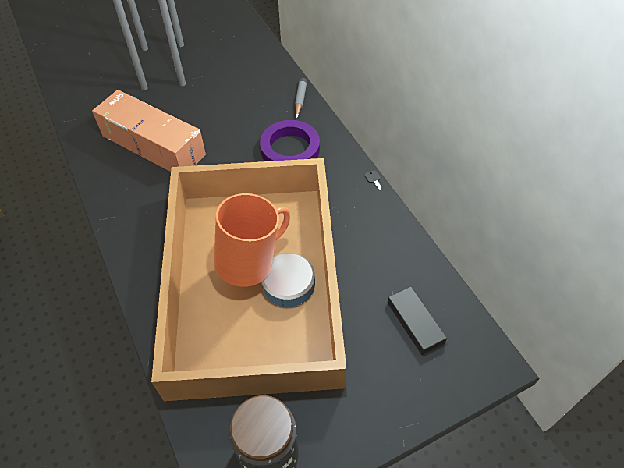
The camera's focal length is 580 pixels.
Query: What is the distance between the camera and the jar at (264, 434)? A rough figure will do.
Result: 0.69m.
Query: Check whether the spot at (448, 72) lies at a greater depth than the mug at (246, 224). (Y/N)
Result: Y.
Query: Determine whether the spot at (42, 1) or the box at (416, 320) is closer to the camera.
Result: The box at (416, 320).
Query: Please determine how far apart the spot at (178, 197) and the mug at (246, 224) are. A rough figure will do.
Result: 0.14m.
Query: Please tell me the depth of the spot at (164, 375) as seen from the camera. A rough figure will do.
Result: 0.78m.
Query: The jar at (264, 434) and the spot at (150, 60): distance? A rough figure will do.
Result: 0.90m.
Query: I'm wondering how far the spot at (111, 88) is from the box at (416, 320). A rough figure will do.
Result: 0.80m.
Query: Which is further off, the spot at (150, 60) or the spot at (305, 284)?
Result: The spot at (150, 60).
